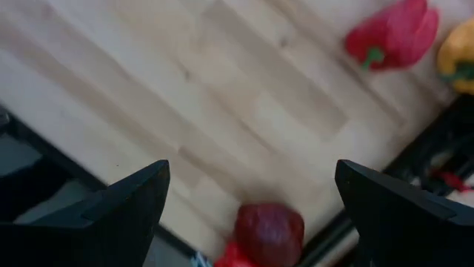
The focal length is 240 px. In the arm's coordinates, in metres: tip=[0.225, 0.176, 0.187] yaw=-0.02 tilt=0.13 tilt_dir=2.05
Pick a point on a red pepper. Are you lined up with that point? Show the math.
Red pepper: at (389, 41)
Spot straight below the gripper: (256, 110)
Offset right in the image ≈ 0.127 m
Offset up in the image ≈ 0.076 m
Image right, in the arm's axes = (cos(yaw), sin(yaw)) = (cos(-0.02), sin(-0.02)) = (1.000, -0.020)
Image up, in the arm's axes = (-sin(yaw), cos(yaw)) = (0.020, 1.000)
Move = offset right * image right + offset up * image up = 0.127 * (1.000, -0.020) + 0.076 * (0.020, 1.000) = (0.129, 0.073) m
Goal = tip + move = (0.225, 0.176) + (0.129, 0.073) = (0.354, 0.249) m
Distance to move = sqrt(0.129^2 + 0.073^2) = 0.148 m
Lined up (within 0.02 m)? 0.148 >= 0.02, so no
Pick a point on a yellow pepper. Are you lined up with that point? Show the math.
Yellow pepper: at (456, 50)
Spot straight below the gripper: (256, 110)
Offset right in the image ≈ 0.212 m
Offset up in the image ≈ 0.069 m
Image right, in the arm's axes = (cos(yaw), sin(yaw)) = (cos(-0.02), sin(-0.02)) = (1.000, -0.020)
Image up, in the arm's axes = (-sin(yaw), cos(yaw)) = (0.020, 1.000)
Move = offset right * image right + offset up * image up = 0.212 * (1.000, -0.020) + 0.069 * (0.020, 1.000) = (0.213, 0.065) m
Goal = tip + move = (0.225, 0.176) + (0.213, 0.065) = (0.438, 0.241) m
Distance to move = sqrt(0.213^2 + 0.065^2) = 0.223 m
Lined up (within 0.02 m)? 0.223 >= 0.02, so no
